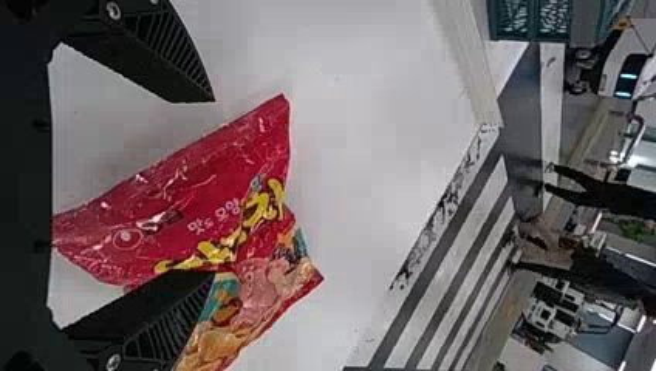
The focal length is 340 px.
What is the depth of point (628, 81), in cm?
351.0
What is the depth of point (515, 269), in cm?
577.0
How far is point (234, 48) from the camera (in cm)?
27.8
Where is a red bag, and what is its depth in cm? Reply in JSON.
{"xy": [181, 218], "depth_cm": 21.8}
